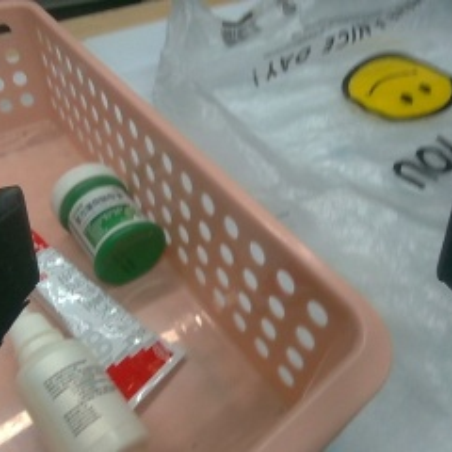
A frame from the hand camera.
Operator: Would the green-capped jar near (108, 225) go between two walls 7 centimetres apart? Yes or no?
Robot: yes
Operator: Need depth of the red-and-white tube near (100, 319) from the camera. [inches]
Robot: 7
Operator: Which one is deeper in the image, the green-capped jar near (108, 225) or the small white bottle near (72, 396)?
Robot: green-capped jar
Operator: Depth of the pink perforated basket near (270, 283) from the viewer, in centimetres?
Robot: 15
